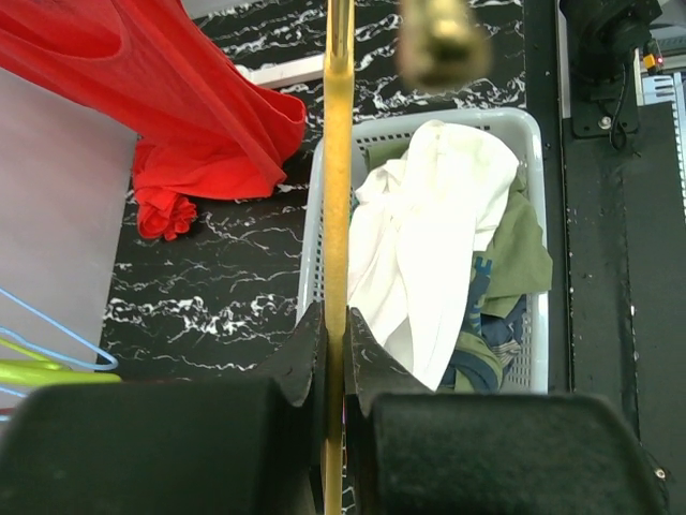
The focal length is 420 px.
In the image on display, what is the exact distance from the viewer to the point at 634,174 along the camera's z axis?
0.49 m

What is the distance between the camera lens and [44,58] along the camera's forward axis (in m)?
0.47

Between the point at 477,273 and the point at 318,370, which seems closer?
the point at 318,370

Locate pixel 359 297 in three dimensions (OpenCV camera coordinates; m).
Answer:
(0.014, 0.034, 0.392)

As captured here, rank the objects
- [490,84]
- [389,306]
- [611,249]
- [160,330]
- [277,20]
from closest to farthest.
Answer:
[389,306]
[611,249]
[490,84]
[160,330]
[277,20]

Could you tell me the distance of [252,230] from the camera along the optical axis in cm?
67.3

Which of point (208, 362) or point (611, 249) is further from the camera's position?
point (208, 362)

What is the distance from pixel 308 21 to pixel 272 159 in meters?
0.31

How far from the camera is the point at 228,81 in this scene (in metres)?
0.44

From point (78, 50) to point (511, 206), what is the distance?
0.49 metres

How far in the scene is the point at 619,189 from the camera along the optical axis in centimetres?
49.5

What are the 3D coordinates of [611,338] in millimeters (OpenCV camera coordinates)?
(300, 86, 465)

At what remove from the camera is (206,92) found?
0.42m

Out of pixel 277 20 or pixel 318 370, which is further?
pixel 277 20

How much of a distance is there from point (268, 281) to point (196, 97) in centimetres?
27.5

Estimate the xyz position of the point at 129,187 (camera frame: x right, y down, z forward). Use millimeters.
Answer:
(-414, -142, 797)

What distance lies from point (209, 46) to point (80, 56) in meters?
0.17

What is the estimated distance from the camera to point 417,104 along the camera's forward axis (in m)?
0.62

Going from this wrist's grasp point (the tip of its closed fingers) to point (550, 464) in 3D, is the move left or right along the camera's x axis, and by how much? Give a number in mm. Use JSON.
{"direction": "right", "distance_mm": 17}

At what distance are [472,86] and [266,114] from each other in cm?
29.8

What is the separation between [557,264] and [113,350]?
713 mm

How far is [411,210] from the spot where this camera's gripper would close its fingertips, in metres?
0.25

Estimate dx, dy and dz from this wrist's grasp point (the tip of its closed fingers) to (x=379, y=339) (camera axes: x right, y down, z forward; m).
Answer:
(0.011, 0.001, -0.042)

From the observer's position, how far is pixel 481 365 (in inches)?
16.36

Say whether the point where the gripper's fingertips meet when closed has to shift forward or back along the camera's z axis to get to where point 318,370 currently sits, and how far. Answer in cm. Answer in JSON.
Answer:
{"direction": "back", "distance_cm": 5.7}

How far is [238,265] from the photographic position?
66.7 cm

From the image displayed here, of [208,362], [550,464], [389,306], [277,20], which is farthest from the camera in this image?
[277,20]
